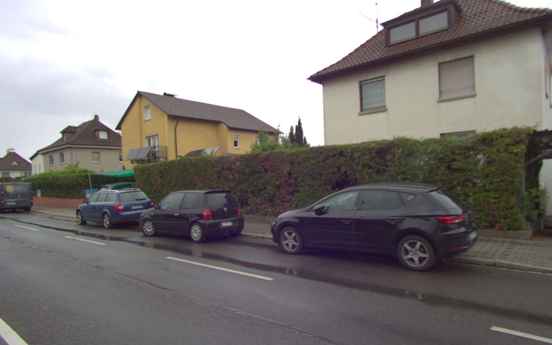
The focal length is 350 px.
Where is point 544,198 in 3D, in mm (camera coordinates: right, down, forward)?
(5802, 561, 7703)

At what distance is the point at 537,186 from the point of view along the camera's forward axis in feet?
25.5

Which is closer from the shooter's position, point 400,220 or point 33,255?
point 400,220

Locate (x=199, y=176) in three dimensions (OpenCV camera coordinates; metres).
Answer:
(-3.28, 0.16, 14.89)

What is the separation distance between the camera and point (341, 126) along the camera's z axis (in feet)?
57.0

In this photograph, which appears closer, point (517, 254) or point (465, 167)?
point (517, 254)

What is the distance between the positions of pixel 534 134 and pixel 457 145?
150 cm

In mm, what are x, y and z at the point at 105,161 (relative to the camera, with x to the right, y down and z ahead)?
(-21221, -1262, 43032)

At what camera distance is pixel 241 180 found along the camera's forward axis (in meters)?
14.1

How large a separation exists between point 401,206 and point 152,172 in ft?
44.9

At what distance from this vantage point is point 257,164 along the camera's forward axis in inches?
502

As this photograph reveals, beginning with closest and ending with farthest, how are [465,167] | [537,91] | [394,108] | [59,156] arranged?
[465,167]
[537,91]
[394,108]
[59,156]

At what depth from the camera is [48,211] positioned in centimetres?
2348

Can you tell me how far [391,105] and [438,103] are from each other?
1947mm

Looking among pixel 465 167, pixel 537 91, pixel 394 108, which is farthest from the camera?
pixel 394 108

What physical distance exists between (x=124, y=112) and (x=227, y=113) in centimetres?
1000

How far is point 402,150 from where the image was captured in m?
9.72

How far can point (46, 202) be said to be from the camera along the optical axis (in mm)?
27933

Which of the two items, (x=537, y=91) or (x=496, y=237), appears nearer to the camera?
(x=496, y=237)

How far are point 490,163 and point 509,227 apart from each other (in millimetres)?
1468

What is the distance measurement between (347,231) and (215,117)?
27857 millimetres

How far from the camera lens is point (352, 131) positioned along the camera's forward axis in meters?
17.0

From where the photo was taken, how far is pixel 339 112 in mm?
17429
